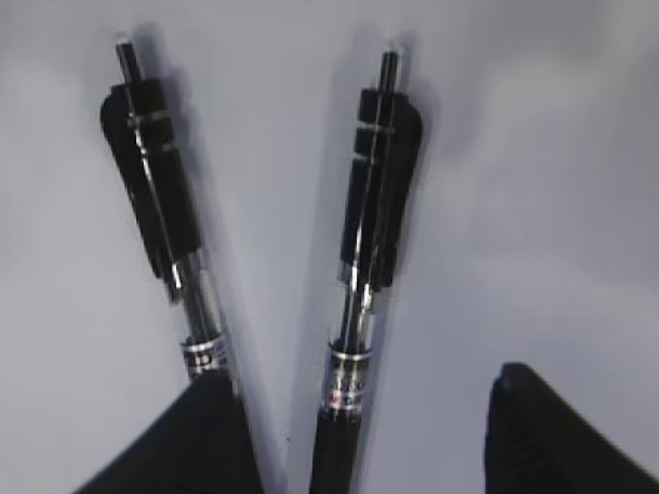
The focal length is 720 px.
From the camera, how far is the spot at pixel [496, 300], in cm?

18.9 centimetres

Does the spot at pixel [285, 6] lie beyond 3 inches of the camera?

yes

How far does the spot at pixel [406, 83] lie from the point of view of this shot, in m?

0.176 metres

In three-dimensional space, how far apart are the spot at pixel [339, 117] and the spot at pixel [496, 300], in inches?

2.5 inches

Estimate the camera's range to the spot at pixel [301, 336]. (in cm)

19.6 centimetres

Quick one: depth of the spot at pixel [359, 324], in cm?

18.5 centimetres

